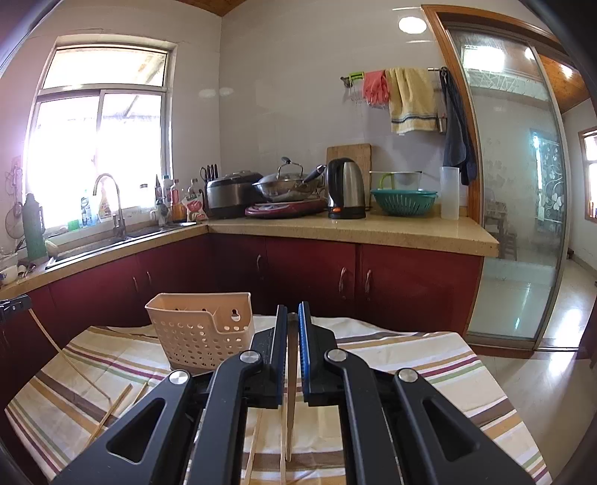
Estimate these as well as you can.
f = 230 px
Measured from the camera, pixel column 168, row 222 is 1267mm away.
Between pixel column 168, row 222 and pixel column 415, row 352, the distance is 1407mm.
In this image, the depth of pixel column 422, row 149 is roughly 882mm.
From the viewpoint of this photo, pixel column 415, row 352 is 370mm away.
As far as I can tell, pixel column 287, row 185 is 966mm from the camera.
Pixel column 116, row 329 lies at roughly 499mm from the camera.
